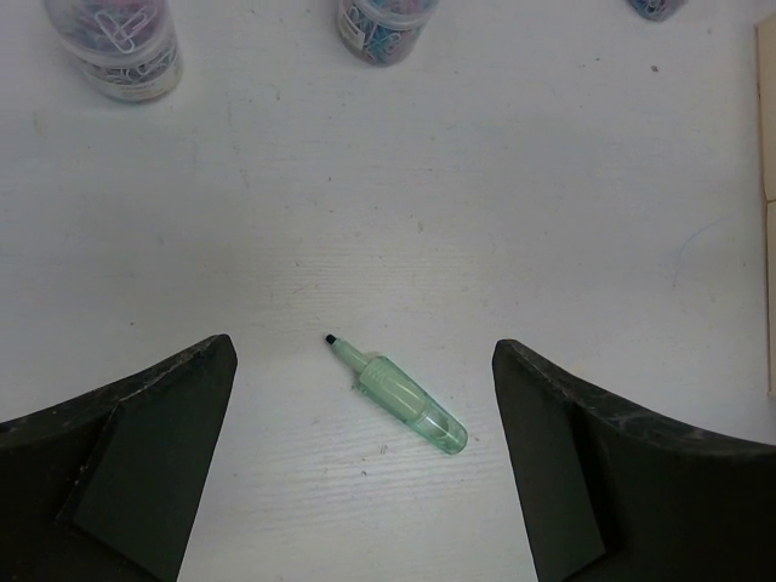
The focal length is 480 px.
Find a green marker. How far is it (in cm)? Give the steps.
Pixel: (383, 382)
Opposite edges: (326, 339), (466, 442)
Apparent size = √((466 − 326)² + (442 − 339)²) = 174 px
Real size ≈ 11.5 cm
Distance from the camera = focal length × real size ÷ apparent size = 480 × 11.5 ÷ 174 = 31.7 cm
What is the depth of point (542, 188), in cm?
35.5
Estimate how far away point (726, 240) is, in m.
0.40
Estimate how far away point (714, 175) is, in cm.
39.8
